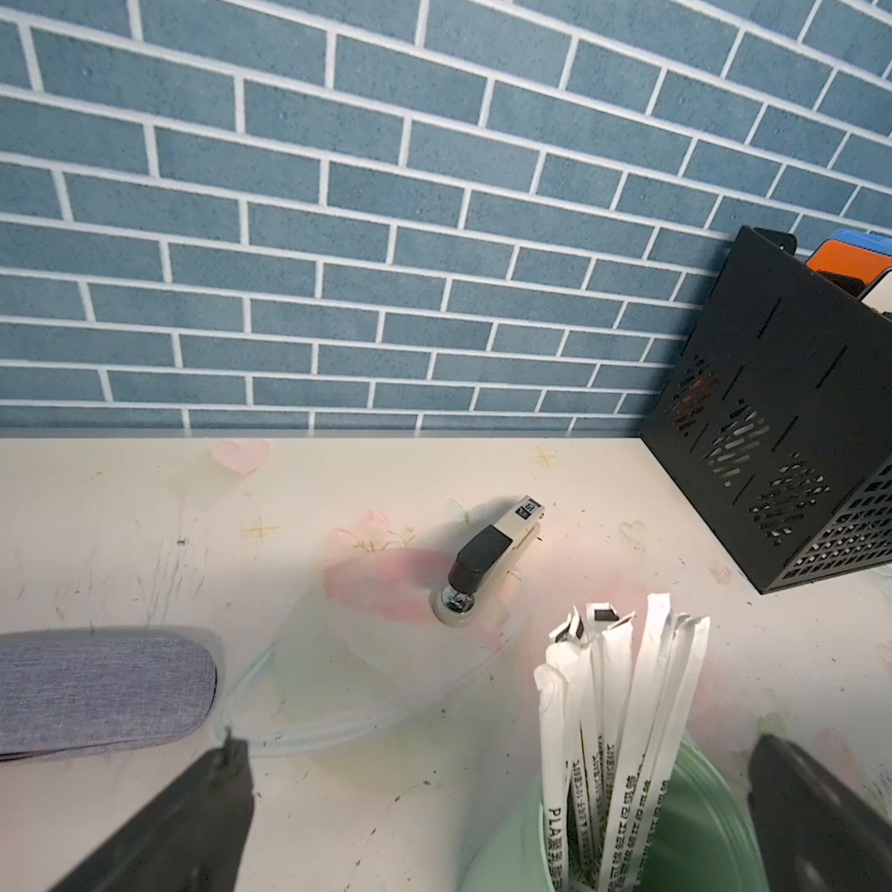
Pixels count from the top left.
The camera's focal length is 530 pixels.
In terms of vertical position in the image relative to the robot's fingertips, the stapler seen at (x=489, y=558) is further up.
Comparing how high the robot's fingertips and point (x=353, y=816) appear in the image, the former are higher.
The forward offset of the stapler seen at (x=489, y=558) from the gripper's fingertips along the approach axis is 11.3 inches.
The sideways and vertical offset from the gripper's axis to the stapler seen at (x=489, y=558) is 0.3 inches to the left and 7.1 inches down.
